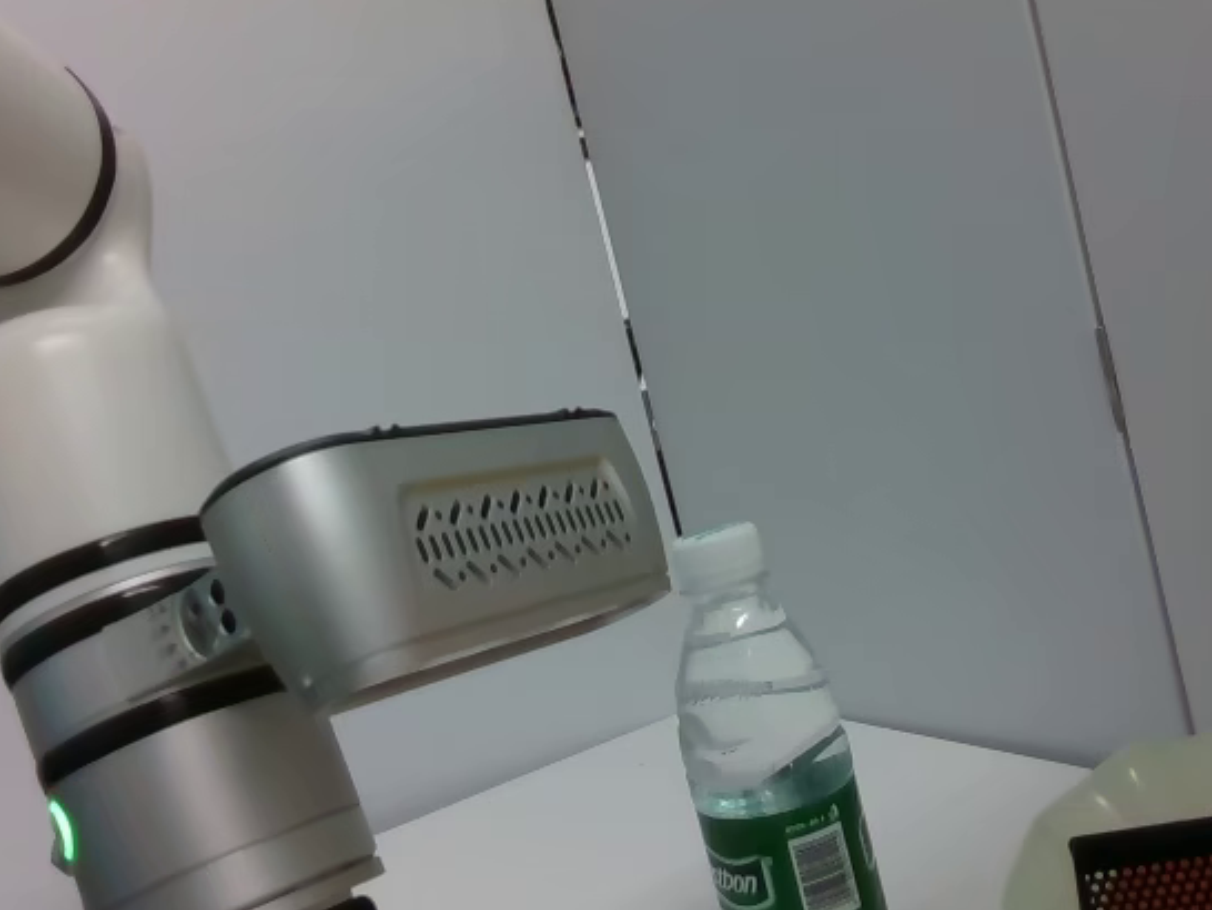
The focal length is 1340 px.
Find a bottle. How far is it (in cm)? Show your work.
Location: (769, 806)
Endpoints: (687, 773), (846, 733)
Apparent span = √((846 - 687)² + (773 - 733)²) = 164 px
Real span ≈ 5.9 cm
Depth = focal length · real span / apparent span = 1340 · 5.9 / 164 = 48.2 cm
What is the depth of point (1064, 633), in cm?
65.9
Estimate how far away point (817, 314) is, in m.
0.756
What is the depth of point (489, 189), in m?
0.893
